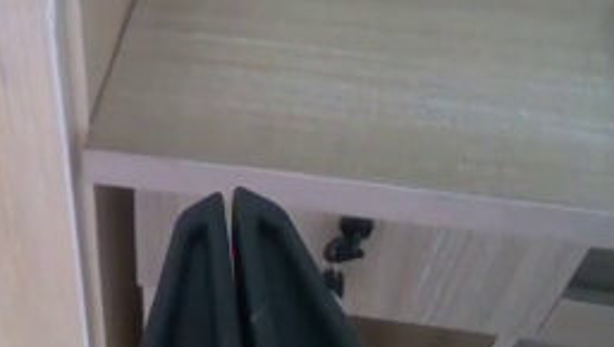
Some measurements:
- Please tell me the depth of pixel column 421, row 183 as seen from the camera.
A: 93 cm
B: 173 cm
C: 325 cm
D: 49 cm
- D
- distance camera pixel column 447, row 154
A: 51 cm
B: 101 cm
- A
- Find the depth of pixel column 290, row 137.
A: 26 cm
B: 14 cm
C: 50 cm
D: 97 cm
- C
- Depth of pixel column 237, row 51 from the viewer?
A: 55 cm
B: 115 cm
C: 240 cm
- A
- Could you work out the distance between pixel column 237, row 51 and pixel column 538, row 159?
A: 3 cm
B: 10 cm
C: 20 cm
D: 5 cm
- C
